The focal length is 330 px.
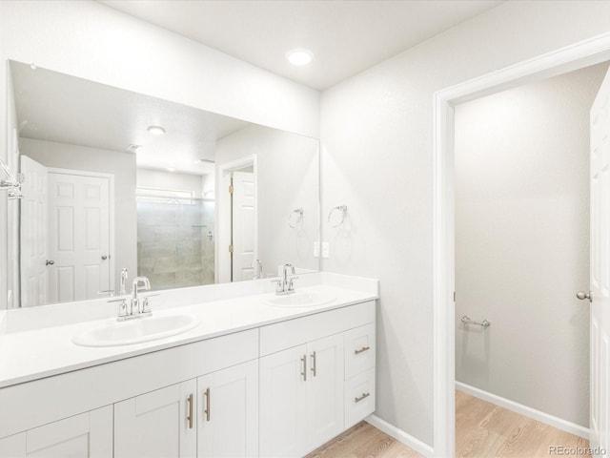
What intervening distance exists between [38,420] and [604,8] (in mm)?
2520

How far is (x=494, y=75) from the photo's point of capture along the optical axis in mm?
1614

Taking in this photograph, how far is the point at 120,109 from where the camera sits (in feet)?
5.49

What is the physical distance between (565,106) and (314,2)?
171cm

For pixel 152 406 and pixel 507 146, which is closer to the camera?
pixel 152 406

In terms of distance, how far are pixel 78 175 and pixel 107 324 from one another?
0.72m

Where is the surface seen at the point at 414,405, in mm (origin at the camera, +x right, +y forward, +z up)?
(648, 1945, -1044)

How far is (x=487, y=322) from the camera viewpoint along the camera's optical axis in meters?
2.43

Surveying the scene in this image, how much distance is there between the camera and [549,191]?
2.15 meters

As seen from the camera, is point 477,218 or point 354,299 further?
point 477,218

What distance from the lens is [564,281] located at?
2086mm

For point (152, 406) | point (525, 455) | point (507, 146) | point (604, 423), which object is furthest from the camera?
point (507, 146)

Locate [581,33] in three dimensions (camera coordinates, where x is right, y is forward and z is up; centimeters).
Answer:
(114, 136, 81)

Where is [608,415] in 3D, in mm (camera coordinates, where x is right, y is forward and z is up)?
(1303, 1407, -800)

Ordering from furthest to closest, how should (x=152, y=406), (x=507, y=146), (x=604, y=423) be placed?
(x=507, y=146), (x=604, y=423), (x=152, y=406)

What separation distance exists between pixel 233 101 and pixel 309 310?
1.36 metres

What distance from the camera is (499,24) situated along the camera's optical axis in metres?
1.60

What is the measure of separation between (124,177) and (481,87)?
1.89 m

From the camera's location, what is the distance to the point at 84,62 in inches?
60.7

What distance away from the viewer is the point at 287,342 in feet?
5.46

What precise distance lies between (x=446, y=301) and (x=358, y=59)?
157cm

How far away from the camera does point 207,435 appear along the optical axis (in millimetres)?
1370
